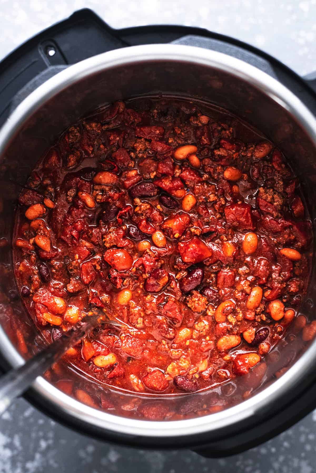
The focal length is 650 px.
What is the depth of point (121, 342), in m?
0.439
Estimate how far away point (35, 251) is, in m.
0.443
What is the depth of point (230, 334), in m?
0.437
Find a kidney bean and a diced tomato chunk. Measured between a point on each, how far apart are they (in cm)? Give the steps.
Kidney bean: at (143, 190), depth ≈ 43.1 cm
Diced tomato chunk: at (194, 250), depth ≈ 42.8 cm
Gap across the image ≈ 5.2 cm
Depth gap = 43.1 − 42.8 = 0.3 cm
Total distance = √(gap across the image² + depth gap²) = √(5.2² + 0.3²) = 5.2 cm
